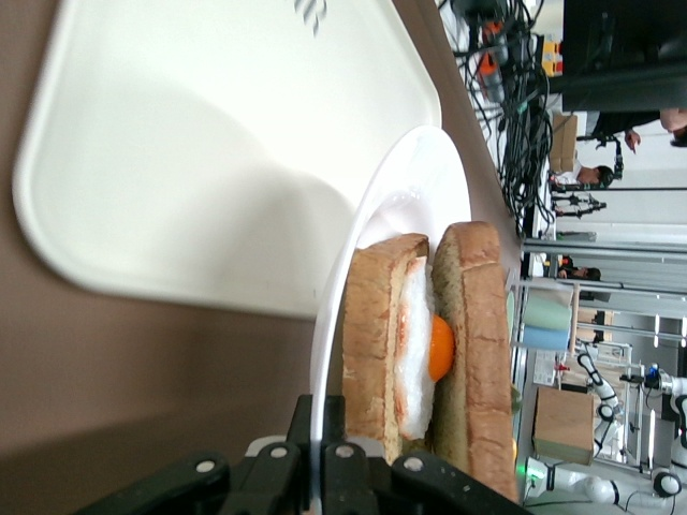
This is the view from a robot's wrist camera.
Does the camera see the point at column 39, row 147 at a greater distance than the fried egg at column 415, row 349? no
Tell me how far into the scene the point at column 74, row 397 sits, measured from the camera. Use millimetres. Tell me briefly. Approximately 153 millimeters.
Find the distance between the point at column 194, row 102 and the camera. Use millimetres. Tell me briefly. About 188 millimeters from the camera.
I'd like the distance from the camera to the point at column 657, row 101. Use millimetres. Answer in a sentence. It's 880 millimeters away.
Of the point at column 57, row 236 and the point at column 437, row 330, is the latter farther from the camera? yes
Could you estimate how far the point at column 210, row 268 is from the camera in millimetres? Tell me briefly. About 203 millimeters from the camera.
